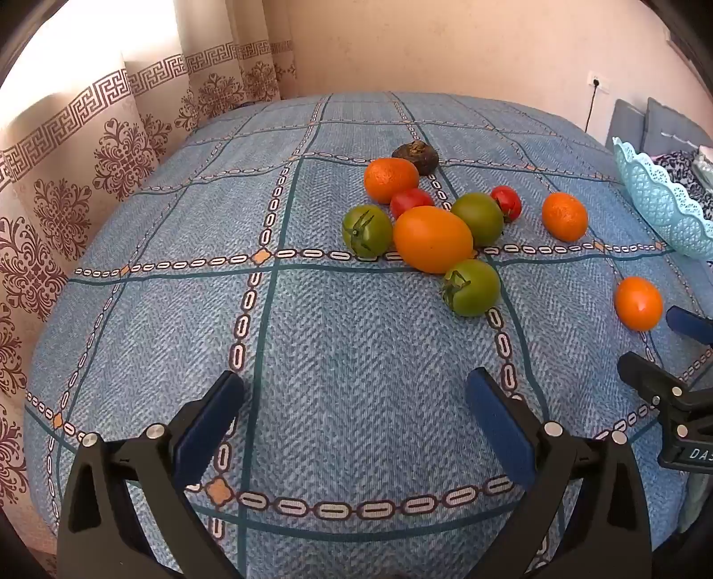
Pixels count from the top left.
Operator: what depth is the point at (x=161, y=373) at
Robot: 0.112 m.
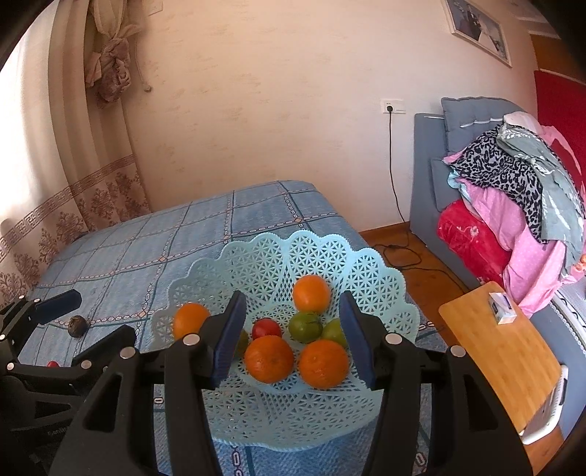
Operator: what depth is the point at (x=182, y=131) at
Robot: 1.001 m.
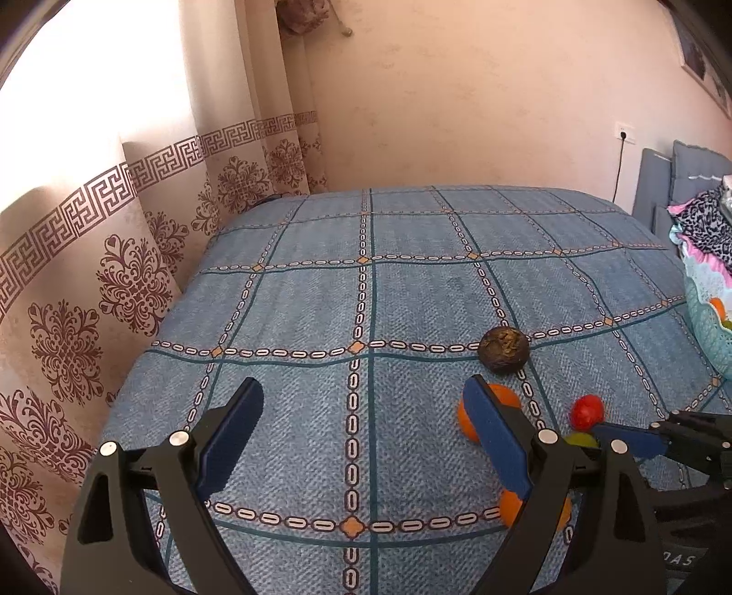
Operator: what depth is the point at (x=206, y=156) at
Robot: 0.453 m.
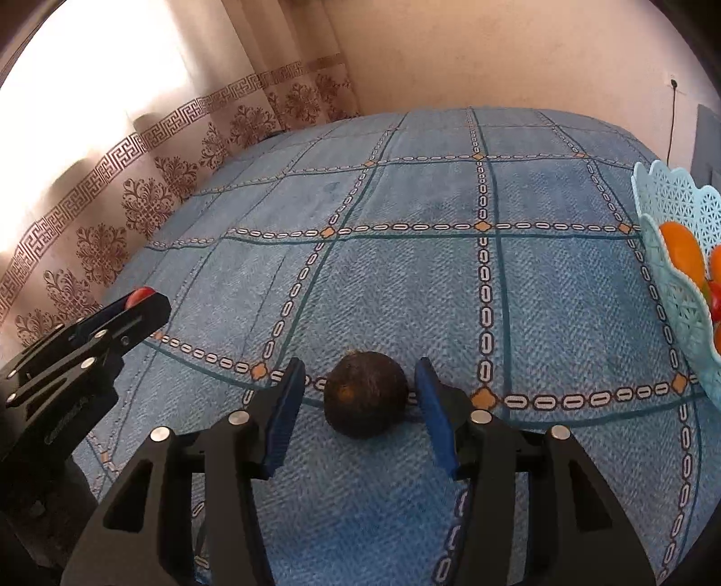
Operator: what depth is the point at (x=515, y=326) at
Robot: 0.130 m.
